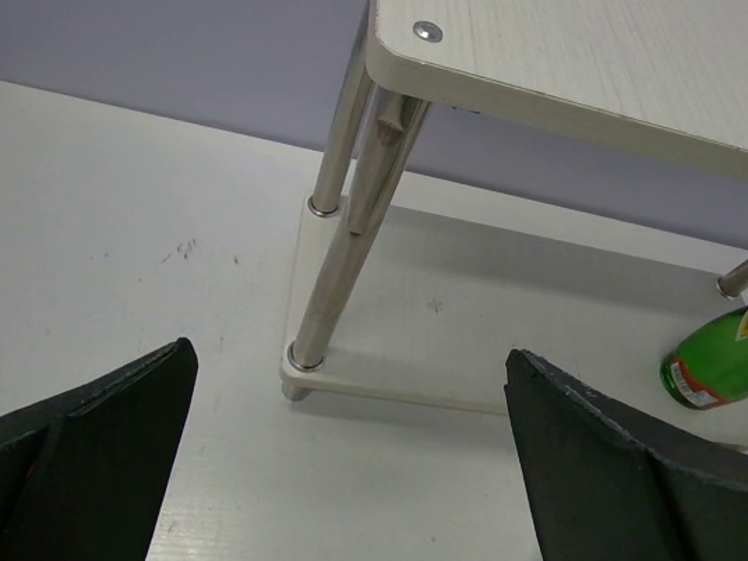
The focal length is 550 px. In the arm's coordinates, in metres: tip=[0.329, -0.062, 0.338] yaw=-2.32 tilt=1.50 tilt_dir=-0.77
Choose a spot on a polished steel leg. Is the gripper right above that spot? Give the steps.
Polished steel leg: at (398, 115)
Where the gripper would land: (245, 557)
Error right in the image ≈ 0.018 m
Error up in the image ≈ 0.118 m
Image right, in the arm's axes = (cos(yaw), sin(yaw)) = (cos(-2.32), sin(-2.32)) = (-0.681, -0.732)
Image up, in the arm's axes = (-sin(yaw), cos(yaw)) = (0.732, -0.681)
Move = error right × image right + error up × image up = 0.018 × (-0.681, -0.732) + 0.118 × (0.732, -0.681) = (0.074, -0.094) m
Target = tip + move = (0.329, -0.062) + (0.074, -0.094) = (0.403, -0.156) m
Distance to move = √(0.074² + (-0.094)²) = 0.120 m
Lined up (within 0.02 m)? 0.120 ≥ 0.02, so no
